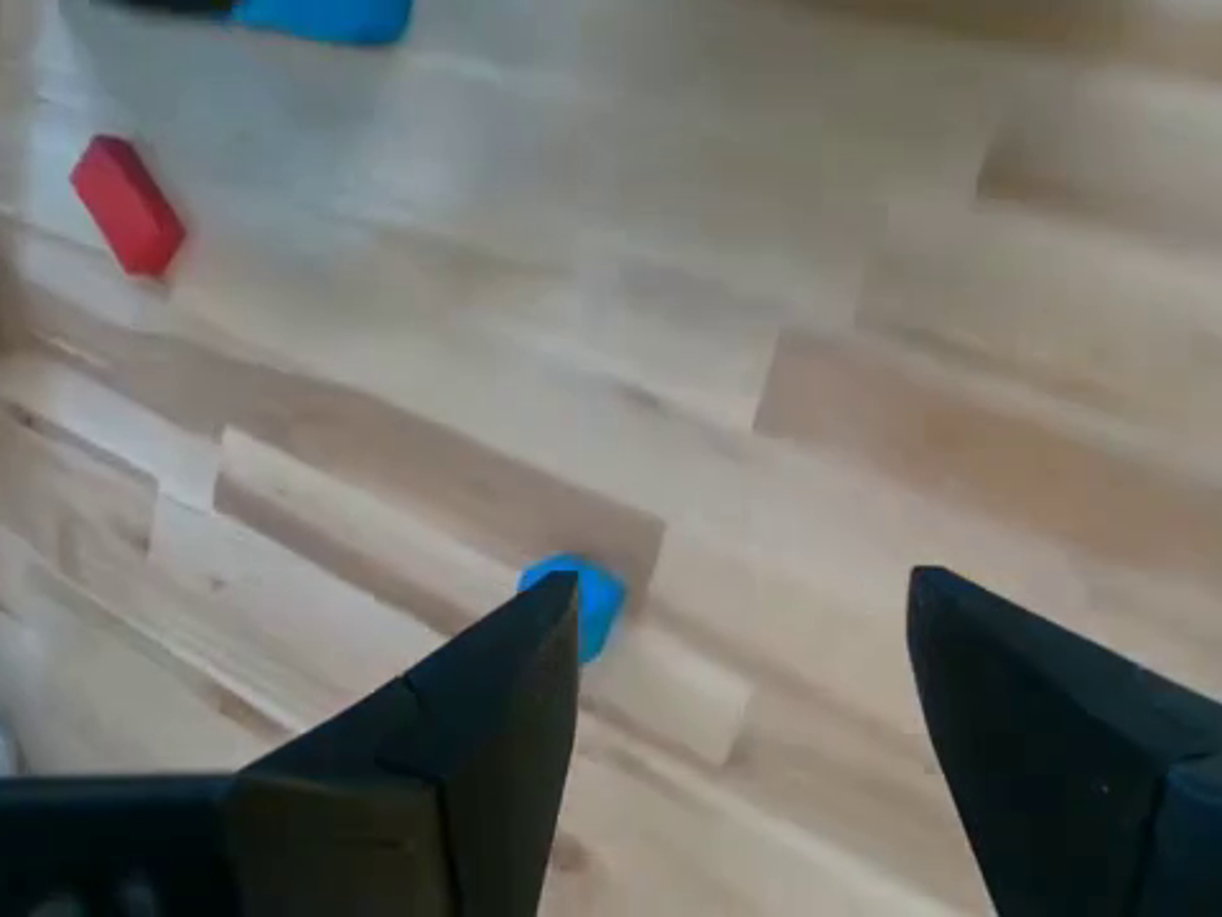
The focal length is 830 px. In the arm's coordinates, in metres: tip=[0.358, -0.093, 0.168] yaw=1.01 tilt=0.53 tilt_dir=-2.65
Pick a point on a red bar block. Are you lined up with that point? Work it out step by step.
Red bar block: at (113, 182)
Going straight down, the gripper lands at: (954, 468)
Gap right in the image ≈ -0.378 m
Gap up in the image ≈ 0.119 m
Image right, in the arm's axes = (cos(yaw), sin(yaw)) = (cos(1.01), sin(1.01)) = (0.532, 0.847)
Image up, in the arm's axes = (-sin(yaw), cos(yaw)) = (-0.847, 0.532)
Move = gap right × image right + gap up × image up = -0.378 × (0.532, 0.847) + 0.119 × (-0.847, 0.532) = (-0.302, -0.257) m
Target = tip + move = (0.358, -0.093) + (-0.302, -0.257) = (0.056, -0.350) m
Length of the move = √((-0.302)² + (-0.257)²) = 0.397 m
Lined up (within 0.02 m)? 0.397 ≥ 0.02, so no
